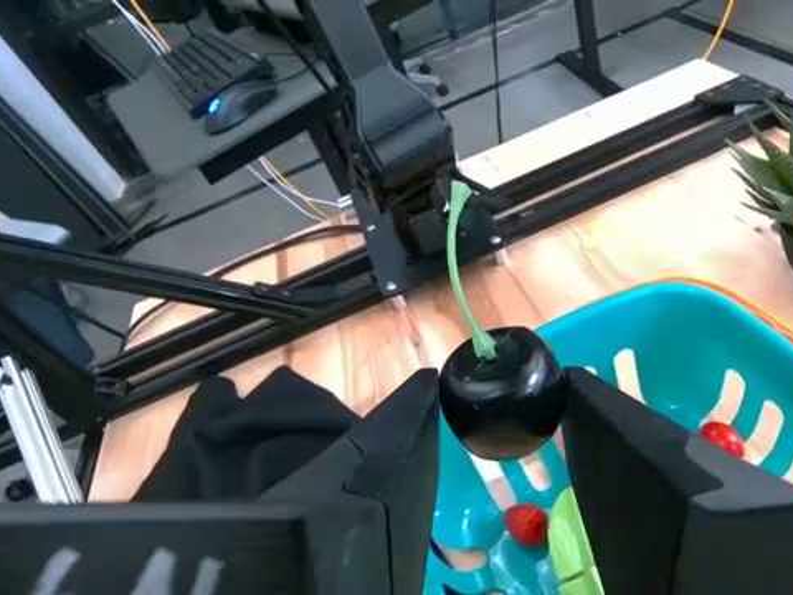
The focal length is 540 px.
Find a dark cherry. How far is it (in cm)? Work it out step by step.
Location: (499, 394)
Edge pixels: (461, 345), (546, 442)
Size in pixels = √((546 − 461)² + (442 − 345)²) = 129 px
Actual size ≈ 2.4 cm
Depth = focal length × actual size / size in pixels = 540 × 2.4 / 129 = 10.0 cm
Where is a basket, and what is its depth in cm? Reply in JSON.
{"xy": [777, 357], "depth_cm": 27.3}
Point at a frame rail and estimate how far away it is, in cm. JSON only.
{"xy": [592, 167], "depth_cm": 56.6}
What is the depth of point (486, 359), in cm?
10.0
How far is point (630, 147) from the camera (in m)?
0.568
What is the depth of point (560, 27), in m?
3.175
